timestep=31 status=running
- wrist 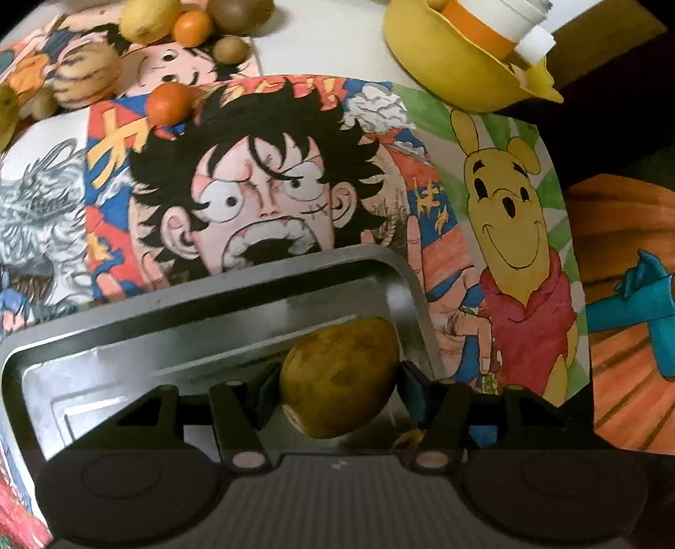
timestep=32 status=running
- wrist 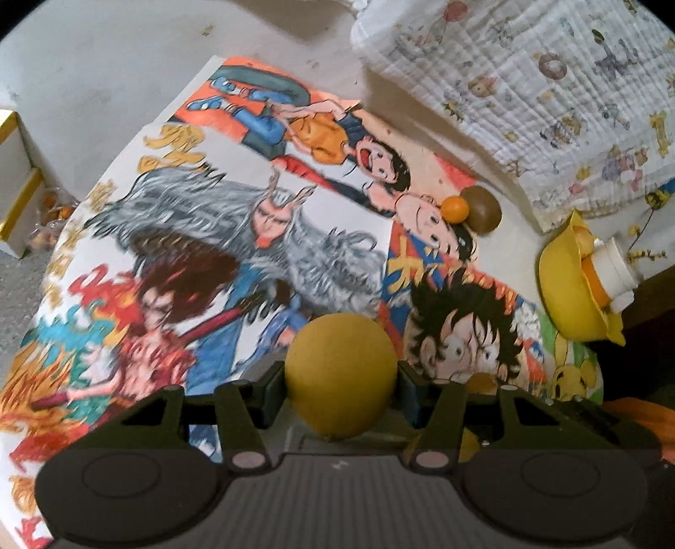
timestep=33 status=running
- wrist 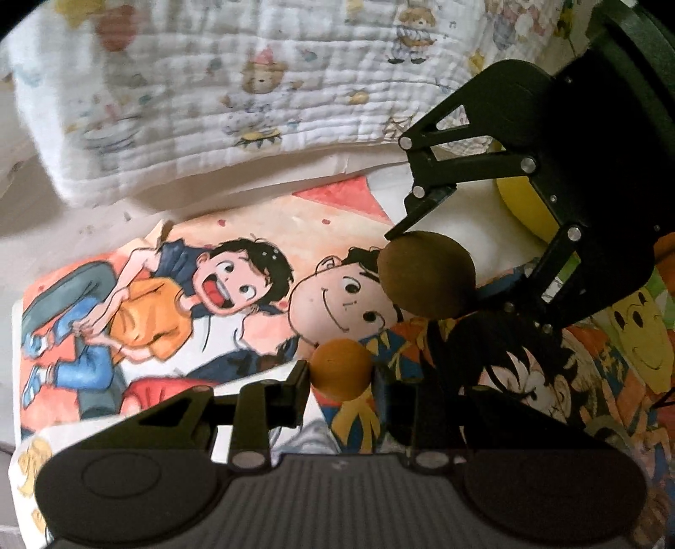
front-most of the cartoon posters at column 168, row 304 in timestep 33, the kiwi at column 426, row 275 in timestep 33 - The kiwi
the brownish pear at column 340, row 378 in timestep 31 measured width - 5.4 cm
